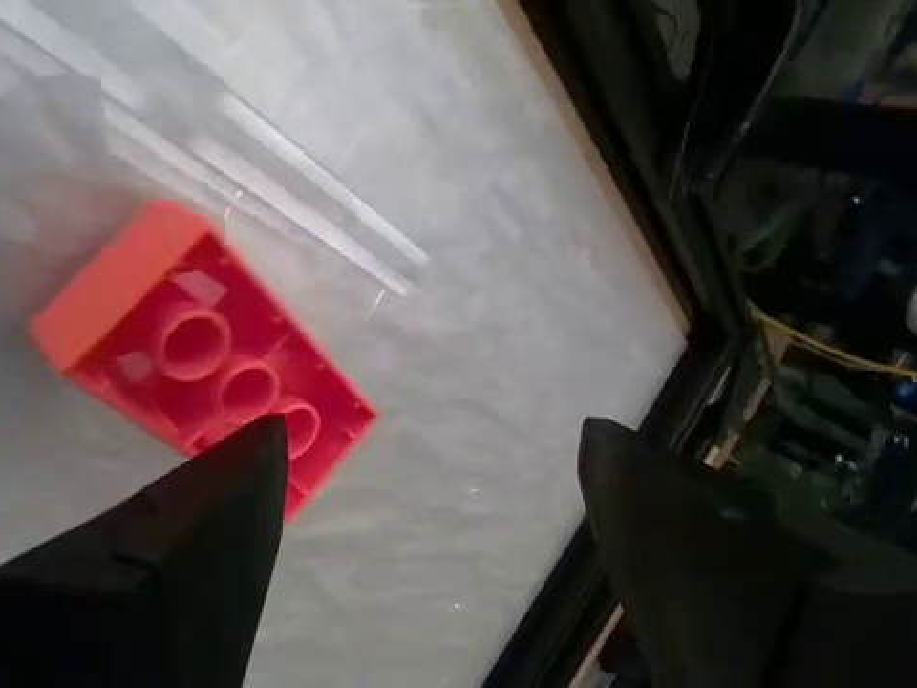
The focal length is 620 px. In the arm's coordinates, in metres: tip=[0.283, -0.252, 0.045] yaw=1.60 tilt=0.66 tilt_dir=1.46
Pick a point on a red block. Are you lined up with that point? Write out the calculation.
Red block: at (167, 331)
Going straight down, the gripper lands at: (347, 388)
Gap right in the picture ≈ -0.036 m
Gap up in the picture ≈ 0.023 m
Picture right, in the arm's axes = (cos(yaw), sin(yaw)) = (cos(1.60), sin(1.60)) = (-0.029, 1.000)
Picture up, in the arm's axes = (-sin(yaw), cos(yaw)) = (-1.000, -0.029)
Move = gap right × picture right + gap up × picture up = -0.036 × (-0.029, 1.000) + 0.023 × (-1.000, -0.029) = (-0.022, -0.037) m
Target = tip + move = (0.283, -0.252) + (-0.022, -0.037) = (0.261, -0.289) m
Distance to move = √((-0.022)² + (-0.037)²) = 0.043 m
Lined up (within 0.02 m)? 0.043 ≥ 0.02, so no
